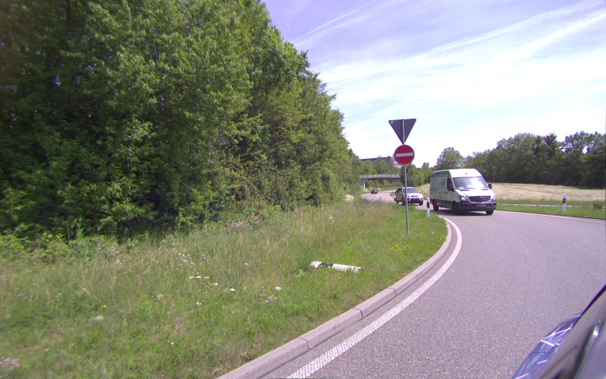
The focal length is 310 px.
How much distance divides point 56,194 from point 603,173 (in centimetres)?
7223

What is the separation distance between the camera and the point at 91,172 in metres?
8.44

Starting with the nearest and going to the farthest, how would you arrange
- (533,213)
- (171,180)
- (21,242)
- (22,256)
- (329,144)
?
1. (22,256)
2. (21,242)
3. (171,180)
4. (533,213)
5. (329,144)

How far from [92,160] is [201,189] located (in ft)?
12.5

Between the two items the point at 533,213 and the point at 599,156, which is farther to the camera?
the point at 599,156

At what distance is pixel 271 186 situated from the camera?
58.5 ft

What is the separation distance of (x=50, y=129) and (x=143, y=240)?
370cm

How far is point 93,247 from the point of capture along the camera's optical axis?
24.8 ft

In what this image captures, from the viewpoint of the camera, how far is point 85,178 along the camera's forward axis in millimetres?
8503

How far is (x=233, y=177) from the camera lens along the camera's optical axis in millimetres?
14206

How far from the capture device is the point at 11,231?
7.55 m

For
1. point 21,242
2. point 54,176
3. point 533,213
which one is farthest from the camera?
point 533,213

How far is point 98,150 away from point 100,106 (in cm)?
127

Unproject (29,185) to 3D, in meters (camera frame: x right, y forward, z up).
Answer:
(-6.67, 7.75, 0.01)

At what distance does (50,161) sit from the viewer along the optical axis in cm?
742

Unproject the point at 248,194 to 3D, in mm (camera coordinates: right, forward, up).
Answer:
(-2765, 17273, -475)

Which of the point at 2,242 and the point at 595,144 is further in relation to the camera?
the point at 595,144

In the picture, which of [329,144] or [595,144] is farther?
[595,144]

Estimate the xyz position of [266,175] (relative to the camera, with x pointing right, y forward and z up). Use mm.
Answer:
(-1828, 17475, 562)

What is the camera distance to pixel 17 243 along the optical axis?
23.8 ft

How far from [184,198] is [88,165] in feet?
9.56

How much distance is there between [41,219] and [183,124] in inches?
179

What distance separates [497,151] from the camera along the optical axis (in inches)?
3092
